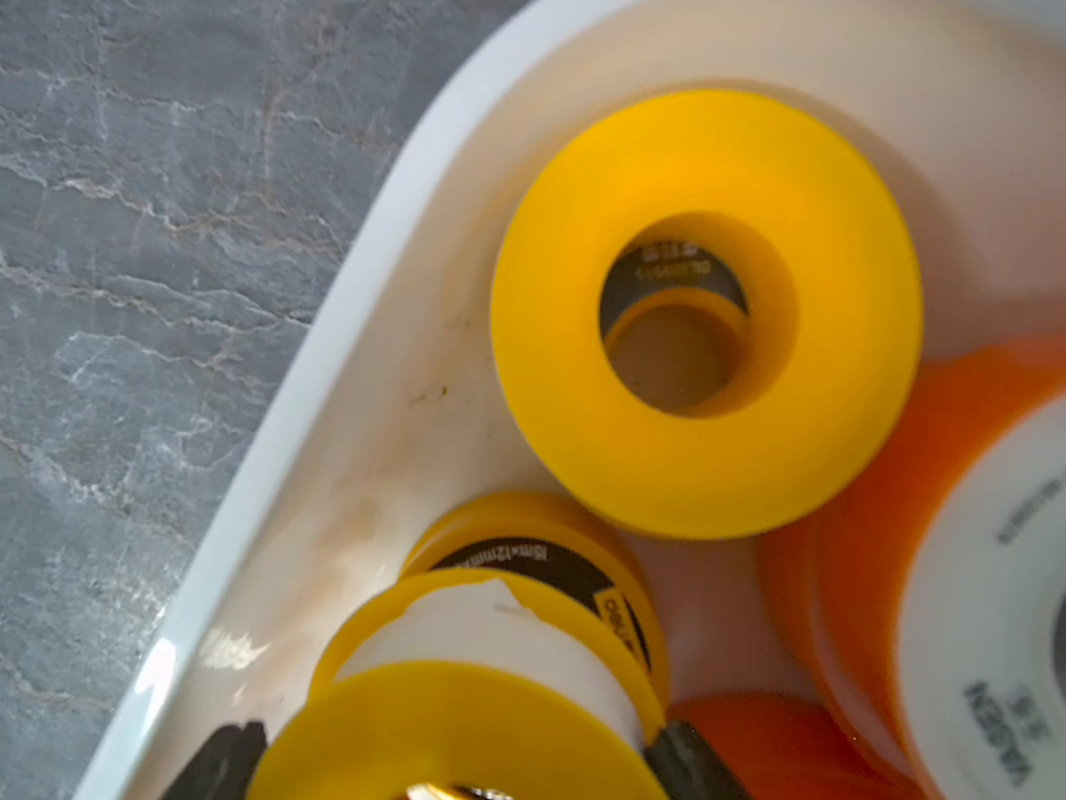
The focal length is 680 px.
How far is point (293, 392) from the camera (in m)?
0.082
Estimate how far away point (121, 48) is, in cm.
15.2
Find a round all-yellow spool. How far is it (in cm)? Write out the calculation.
Position in the image: (705, 214)
Edges: (541, 458), (873, 170)
Size in pixels = sqrt((873 - 541)^2 + (458 - 170)^2) = 440 px
Real size: about 5.7 cm
Distance from the camera = focal length * real size / size in pixels = 680 * 5.7 / 440 = 8.8 cm
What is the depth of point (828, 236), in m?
0.092
